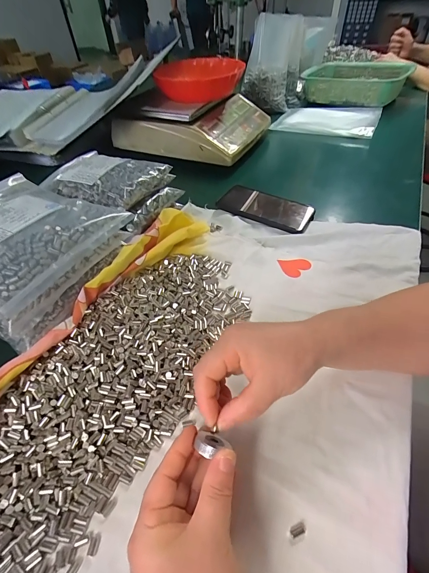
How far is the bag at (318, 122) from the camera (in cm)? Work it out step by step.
Opposite edges: (274, 121), (378, 123)
True span ≈ 29.2 cm
Span in the image = √((378 - 274)² + (123 - 121)²) = 104 px
Focal length ≈ 290 px
Distance from the camera = focal length · true span / span in the image = 290 · 29.2 / 104 = 81.4 cm
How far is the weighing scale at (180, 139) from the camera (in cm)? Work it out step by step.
Opposite edges: (116, 147), (270, 116)
True span ≈ 40.5 cm
Span in the image = √((270 - 116)² + (147 - 116)²) = 157 px
Distance from the camera = focal length · true span / span in the image = 290 · 40.5 / 157 = 74.8 cm
